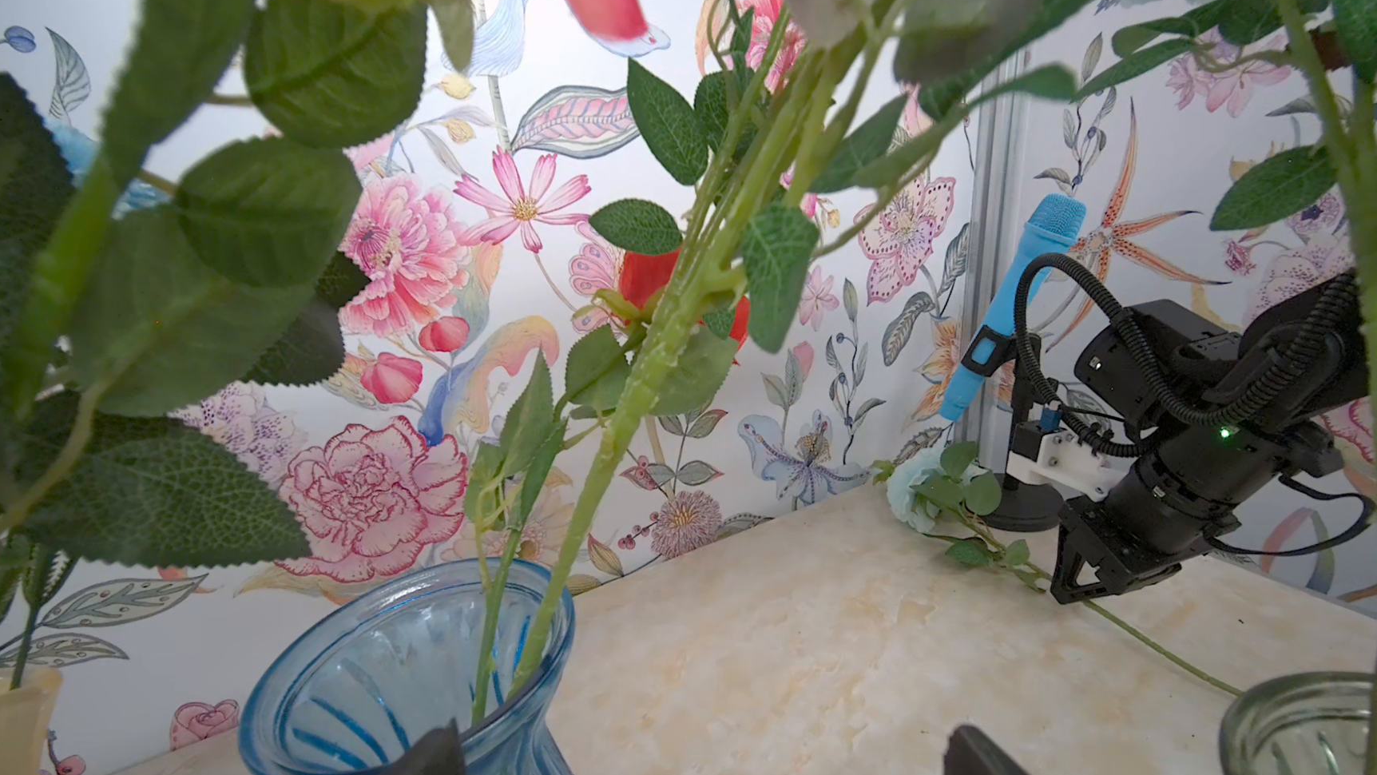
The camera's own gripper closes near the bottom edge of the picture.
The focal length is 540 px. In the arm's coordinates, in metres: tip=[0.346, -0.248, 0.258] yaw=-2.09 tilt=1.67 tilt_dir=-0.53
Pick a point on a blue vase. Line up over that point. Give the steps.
Blue vase: at (369, 681)
Where the gripper would land: below the picture
Gap right in the picture ≈ -0.128 m
Gap up in the picture ≈ 0.086 m
Picture right, in the arm's axes = (cos(yaw), sin(yaw)) = (cos(-2.09), sin(-2.09)) = (-0.496, -0.868)
Picture up, in the arm's axes = (-sin(yaw), cos(yaw)) = (0.868, -0.496)
Move = gap right * picture right + gap up * picture up = -0.128 * (-0.496, -0.868) + 0.086 * (0.868, -0.496) = (0.138, 0.068) m
Target = tip + move = (0.346, -0.248) + (0.138, 0.068) = (0.484, -0.180) m
Distance to move = sqrt(0.138^2 + 0.068^2) = 0.154 m
Lined up before the move (within 0.02 m)? 0.154 >= 0.02, so no
